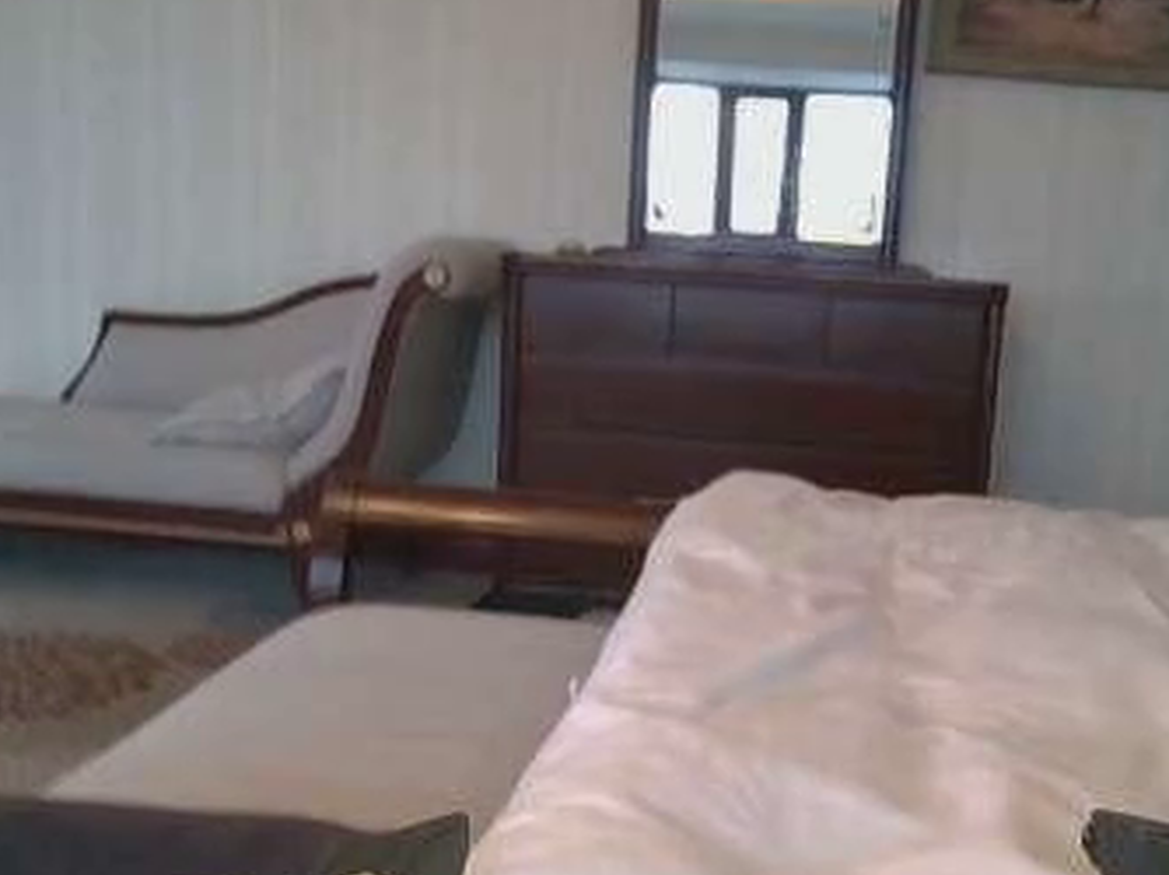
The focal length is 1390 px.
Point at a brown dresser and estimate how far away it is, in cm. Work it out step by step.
Position in the image: (659, 376)
Endpoints: (505, 367), (991, 399)
Size in the image = sqrt((991 - 505)^2 + (399 - 367)^2) = 487 px
Physical size: about 113.8 cm
Depth = focal length * physical size / size in the image = 1390 * 113.8 / 487 = 324.8 cm
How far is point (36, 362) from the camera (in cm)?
384.2
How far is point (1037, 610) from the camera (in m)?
1.187
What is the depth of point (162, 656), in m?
2.892
